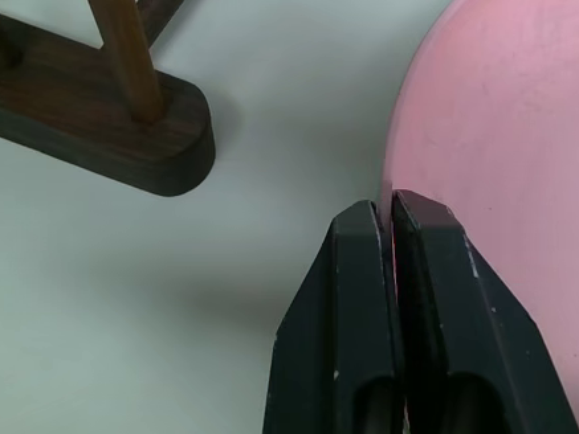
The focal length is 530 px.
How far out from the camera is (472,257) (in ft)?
0.236

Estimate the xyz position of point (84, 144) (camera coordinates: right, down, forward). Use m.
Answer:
(-0.052, -0.019, 0.138)

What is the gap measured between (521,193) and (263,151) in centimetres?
7.2

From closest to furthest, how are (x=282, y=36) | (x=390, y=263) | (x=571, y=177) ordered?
(x=390, y=263) < (x=571, y=177) < (x=282, y=36)

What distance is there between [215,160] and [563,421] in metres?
0.115

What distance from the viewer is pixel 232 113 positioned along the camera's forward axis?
0.519 feet

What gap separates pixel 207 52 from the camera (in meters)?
0.168

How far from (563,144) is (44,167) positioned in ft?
0.464

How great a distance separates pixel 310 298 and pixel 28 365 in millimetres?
90

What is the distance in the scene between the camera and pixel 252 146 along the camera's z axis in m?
0.154

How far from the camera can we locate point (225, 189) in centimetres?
14.8

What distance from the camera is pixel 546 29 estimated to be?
13.8 centimetres

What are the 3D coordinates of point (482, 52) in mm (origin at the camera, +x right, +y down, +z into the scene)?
(51, -44, 131)

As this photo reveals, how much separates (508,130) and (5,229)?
0.134 metres

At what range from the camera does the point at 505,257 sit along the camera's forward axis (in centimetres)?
11.7

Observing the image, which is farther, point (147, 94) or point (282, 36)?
point (282, 36)

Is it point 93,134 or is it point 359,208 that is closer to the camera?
point 359,208

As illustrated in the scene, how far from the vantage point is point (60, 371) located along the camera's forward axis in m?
0.130

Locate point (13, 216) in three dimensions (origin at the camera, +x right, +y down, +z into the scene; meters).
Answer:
(-0.073, 0.000, 0.145)

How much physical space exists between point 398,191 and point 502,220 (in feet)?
0.134

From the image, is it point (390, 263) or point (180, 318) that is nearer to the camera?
point (390, 263)

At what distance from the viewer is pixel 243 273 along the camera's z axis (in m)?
0.139

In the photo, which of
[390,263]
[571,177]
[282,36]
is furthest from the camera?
[282,36]
